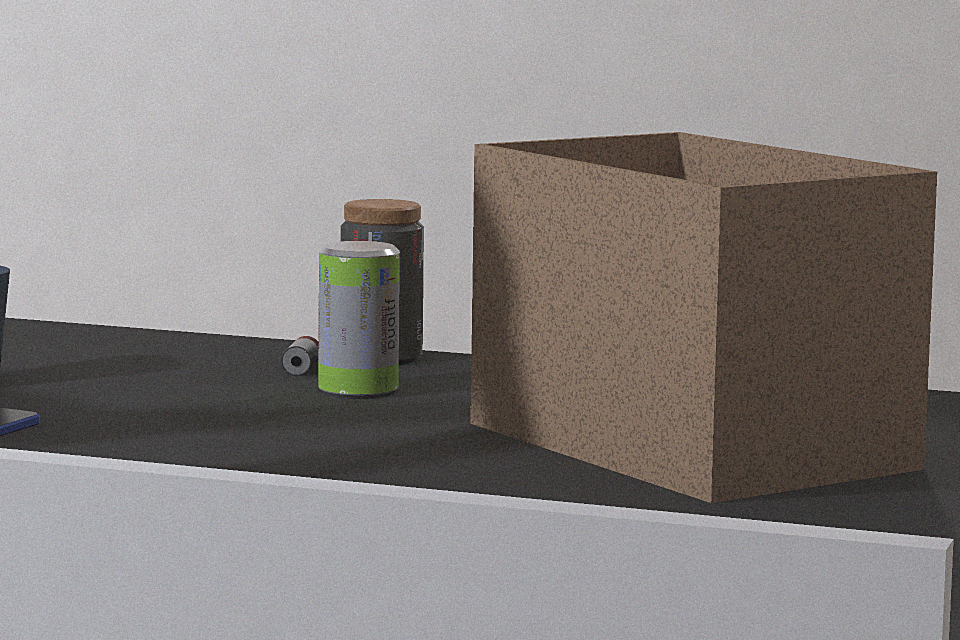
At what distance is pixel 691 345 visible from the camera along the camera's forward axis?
186.0 cm

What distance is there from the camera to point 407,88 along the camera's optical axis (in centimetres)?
264.3

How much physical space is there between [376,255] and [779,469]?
436mm

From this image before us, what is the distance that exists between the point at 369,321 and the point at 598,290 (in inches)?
11.39

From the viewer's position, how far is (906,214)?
1.919m

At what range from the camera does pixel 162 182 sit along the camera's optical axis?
2.746 m

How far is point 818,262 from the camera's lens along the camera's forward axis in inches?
73.97

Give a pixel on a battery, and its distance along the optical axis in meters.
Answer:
(300,356), 2.276 meters

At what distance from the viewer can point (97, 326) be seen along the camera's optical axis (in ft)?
8.199

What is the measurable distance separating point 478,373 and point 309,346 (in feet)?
0.822

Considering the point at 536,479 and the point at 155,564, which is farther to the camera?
the point at 536,479

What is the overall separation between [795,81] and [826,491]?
0.712m

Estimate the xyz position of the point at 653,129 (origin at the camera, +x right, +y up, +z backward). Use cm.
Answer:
(16.6, 18.2, -256.9)

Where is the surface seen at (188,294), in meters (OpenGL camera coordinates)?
(-0.300, 0.026, -2.757)

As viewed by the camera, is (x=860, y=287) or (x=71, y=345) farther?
(x=71, y=345)

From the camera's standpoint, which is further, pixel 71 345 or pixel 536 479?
pixel 71 345

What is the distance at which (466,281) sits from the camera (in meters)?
2.656

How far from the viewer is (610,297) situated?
193.4 centimetres
